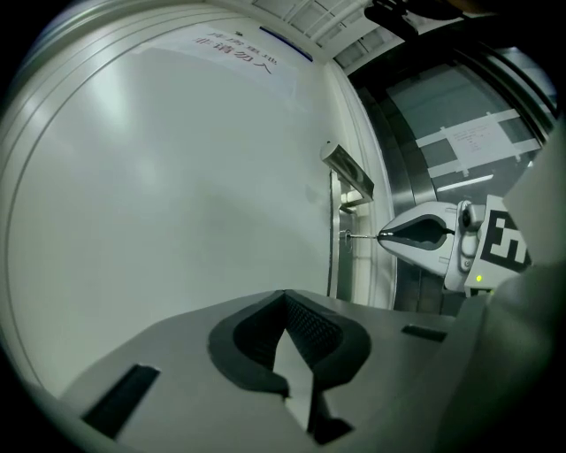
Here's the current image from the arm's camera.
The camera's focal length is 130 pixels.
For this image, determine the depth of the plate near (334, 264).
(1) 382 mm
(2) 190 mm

2

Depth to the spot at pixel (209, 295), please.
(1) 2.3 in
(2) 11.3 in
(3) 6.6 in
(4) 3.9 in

4

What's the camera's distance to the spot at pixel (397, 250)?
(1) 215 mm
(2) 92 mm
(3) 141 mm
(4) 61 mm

3

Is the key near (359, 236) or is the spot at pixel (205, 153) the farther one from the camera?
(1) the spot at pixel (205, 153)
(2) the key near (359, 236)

2

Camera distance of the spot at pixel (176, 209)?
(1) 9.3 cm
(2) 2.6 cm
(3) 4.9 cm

1

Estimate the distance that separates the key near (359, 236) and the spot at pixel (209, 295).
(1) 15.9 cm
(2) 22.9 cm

2

